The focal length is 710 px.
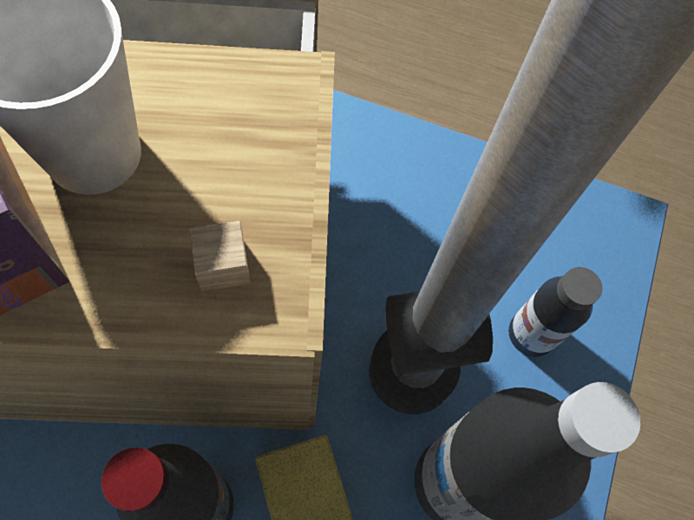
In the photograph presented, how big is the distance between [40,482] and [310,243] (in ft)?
1.10

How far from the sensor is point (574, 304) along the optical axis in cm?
52.1

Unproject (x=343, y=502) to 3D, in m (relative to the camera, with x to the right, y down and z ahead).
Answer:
(-0.003, 0.184, 0.536)

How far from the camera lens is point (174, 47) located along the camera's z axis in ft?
1.45

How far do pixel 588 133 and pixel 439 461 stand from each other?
304mm

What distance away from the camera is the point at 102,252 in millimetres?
386

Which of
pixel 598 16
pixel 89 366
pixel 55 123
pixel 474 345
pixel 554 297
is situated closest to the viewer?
pixel 598 16

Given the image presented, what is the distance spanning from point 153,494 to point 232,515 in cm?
23.2

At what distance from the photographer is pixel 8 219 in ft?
1.00

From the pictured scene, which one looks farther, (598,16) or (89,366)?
(89,366)

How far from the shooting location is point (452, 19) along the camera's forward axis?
196.2 cm

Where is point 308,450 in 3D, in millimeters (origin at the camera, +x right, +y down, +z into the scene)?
(-30, 148, 549)

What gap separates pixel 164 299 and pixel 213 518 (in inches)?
6.64

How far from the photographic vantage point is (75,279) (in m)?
0.38

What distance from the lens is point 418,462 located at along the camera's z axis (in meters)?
0.58

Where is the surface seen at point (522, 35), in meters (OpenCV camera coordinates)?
(0.487, -0.624, 1.956)

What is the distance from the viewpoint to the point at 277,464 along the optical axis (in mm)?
543

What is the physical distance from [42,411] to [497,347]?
379mm

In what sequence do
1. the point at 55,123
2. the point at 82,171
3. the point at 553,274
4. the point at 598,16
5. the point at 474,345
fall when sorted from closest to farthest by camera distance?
1. the point at 598,16
2. the point at 55,123
3. the point at 82,171
4. the point at 474,345
5. the point at 553,274

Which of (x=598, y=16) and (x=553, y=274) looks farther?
(x=553, y=274)

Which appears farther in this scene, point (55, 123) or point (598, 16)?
point (55, 123)

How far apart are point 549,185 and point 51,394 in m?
0.37

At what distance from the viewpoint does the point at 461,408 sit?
604mm
